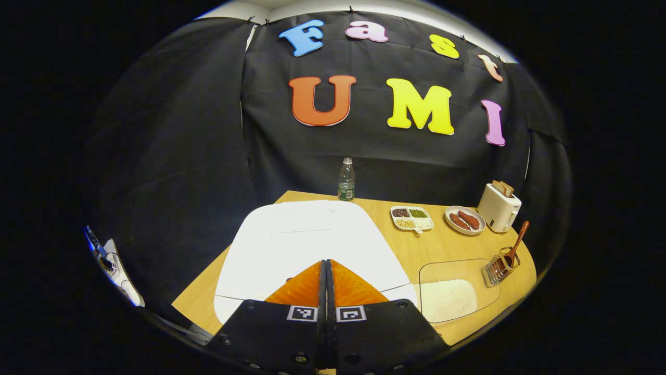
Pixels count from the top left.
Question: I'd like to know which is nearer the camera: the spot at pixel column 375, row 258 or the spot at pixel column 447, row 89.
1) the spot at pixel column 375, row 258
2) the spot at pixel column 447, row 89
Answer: 1)

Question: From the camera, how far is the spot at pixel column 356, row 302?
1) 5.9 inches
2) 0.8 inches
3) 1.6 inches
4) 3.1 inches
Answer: 4)

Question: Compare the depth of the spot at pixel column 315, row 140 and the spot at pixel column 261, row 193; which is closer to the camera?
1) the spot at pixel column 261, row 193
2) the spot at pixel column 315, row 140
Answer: 2)

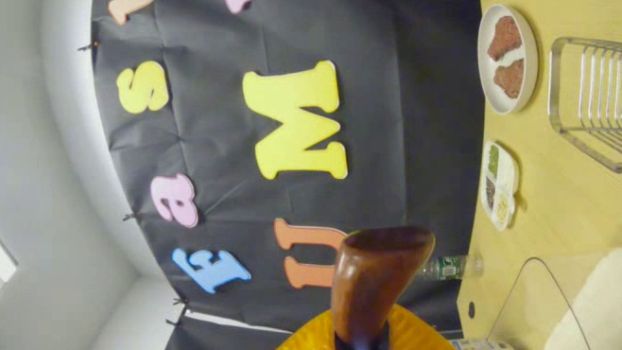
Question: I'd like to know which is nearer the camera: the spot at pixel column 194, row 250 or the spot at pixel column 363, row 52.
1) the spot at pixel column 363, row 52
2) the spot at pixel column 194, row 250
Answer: 1)

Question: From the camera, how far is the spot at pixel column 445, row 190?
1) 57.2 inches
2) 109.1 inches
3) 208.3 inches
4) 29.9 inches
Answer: 4)

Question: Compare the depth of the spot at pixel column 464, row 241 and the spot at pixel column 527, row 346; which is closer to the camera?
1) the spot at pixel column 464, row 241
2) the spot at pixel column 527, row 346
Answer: 2)

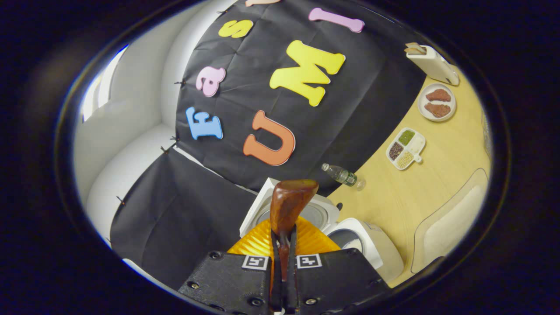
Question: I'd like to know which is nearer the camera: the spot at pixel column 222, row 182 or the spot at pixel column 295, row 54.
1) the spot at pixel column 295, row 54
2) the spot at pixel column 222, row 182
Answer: 1)

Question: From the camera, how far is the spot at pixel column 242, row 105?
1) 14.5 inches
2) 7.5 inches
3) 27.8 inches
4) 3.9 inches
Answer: 3)

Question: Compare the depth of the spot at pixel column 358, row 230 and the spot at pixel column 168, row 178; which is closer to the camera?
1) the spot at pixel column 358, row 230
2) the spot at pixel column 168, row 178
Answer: 1)

